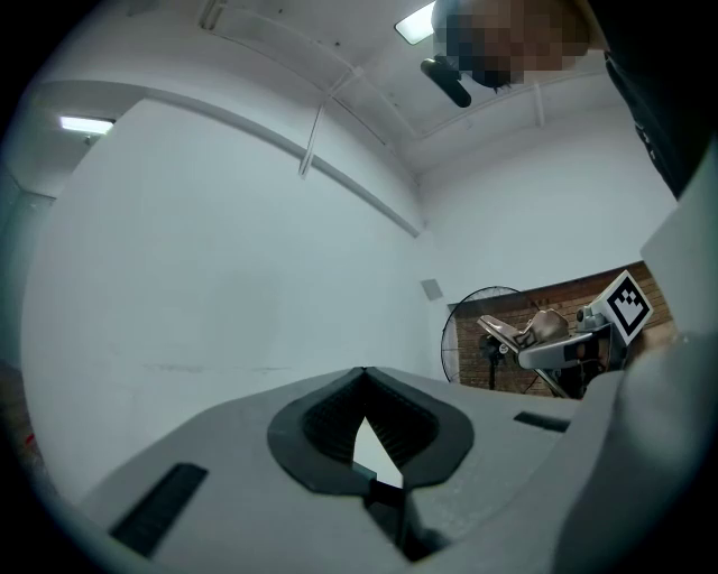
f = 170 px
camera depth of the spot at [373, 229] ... 45.9 in
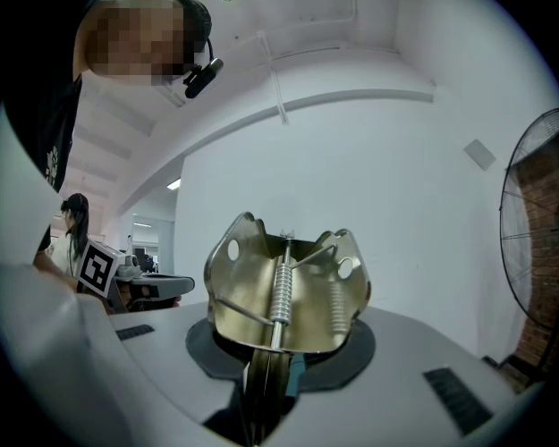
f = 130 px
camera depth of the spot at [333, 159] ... 26.0 in
